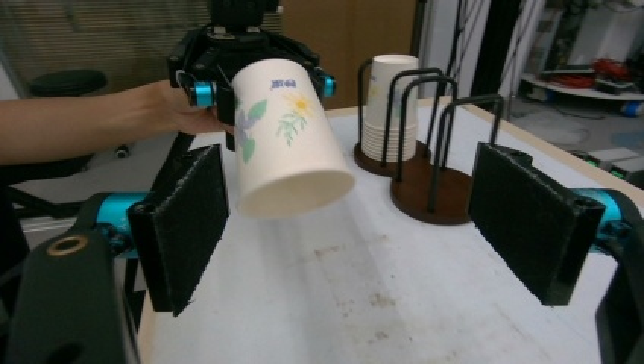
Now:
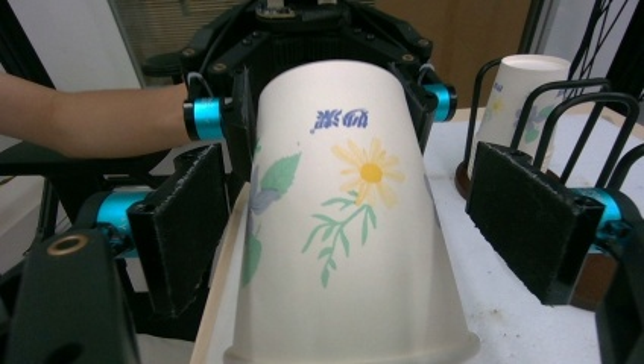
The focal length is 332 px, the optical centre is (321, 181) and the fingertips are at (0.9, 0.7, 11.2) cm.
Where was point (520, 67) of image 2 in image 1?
[385, 62]
